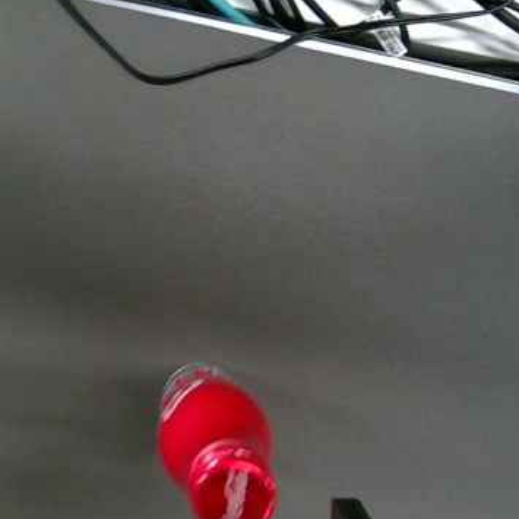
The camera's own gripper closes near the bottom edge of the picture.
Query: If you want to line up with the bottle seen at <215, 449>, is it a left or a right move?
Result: Aligning the TCP with the bottle seen at <215, 449> requires a shift to the right.
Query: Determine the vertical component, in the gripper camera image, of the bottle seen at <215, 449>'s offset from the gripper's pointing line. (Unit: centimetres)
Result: In the wrist camera image, the vertical offset of the bottle seen at <215, 449> from the gripper's pointing line is 0.2 centimetres up.
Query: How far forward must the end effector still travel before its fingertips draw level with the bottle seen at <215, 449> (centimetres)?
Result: Ignoring sideways offset, the bottle seen at <215, 449> is ahead of the fingertips along the gripper's pointing direction by 3.9 centimetres.
